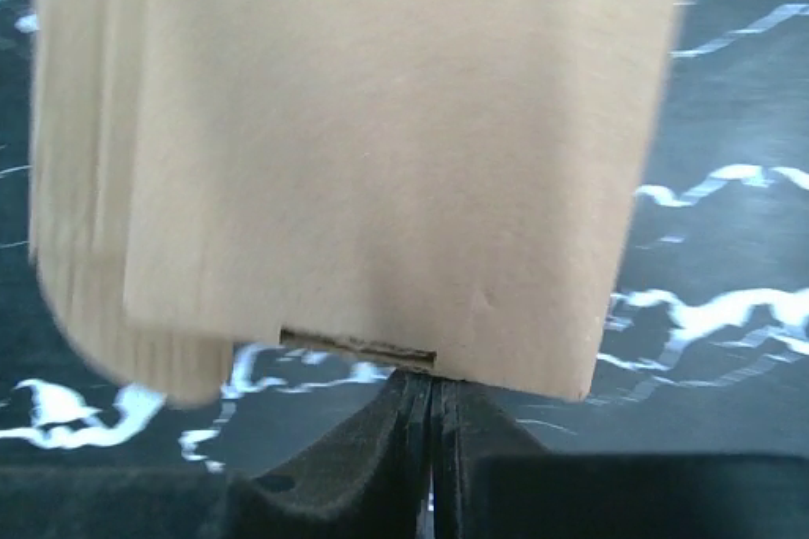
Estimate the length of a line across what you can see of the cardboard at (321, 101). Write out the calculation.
Real size ≈ 10.5 cm
Edges: (142, 70), (644, 158)
Size in the image = √((644 − 142)² + (158 − 70)²) = 510 px
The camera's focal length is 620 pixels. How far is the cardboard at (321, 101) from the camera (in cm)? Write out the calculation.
Distance = focal length × real size ÷ size in the image = 620 × 10.5 ÷ 510 = 12.8 cm
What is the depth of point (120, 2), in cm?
13.8
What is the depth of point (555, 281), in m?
0.119
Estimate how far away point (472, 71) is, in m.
0.116
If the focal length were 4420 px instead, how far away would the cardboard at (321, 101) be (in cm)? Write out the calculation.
Distance = focal length × real size ÷ size in the image = 4420 × 10.5 ÷ 510 = 91.0 cm
